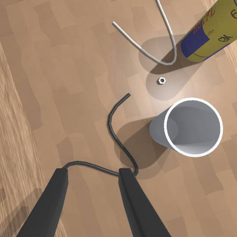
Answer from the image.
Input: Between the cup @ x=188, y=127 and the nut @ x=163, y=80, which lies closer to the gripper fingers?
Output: the cup
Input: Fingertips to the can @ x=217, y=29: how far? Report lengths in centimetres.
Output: approximately 22.8 cm
